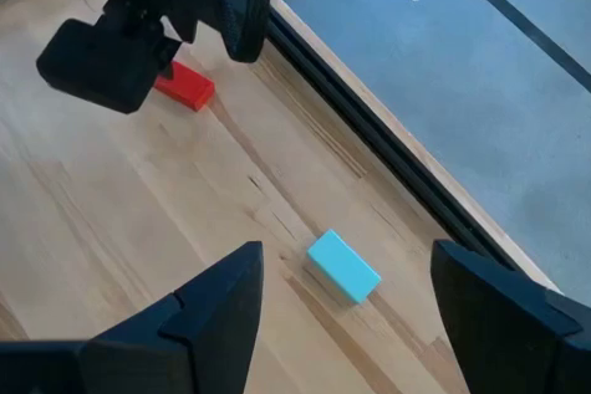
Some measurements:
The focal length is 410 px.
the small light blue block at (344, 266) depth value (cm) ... 33
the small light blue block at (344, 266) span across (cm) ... 3
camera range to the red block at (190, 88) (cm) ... 38
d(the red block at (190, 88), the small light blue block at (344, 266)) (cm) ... 22
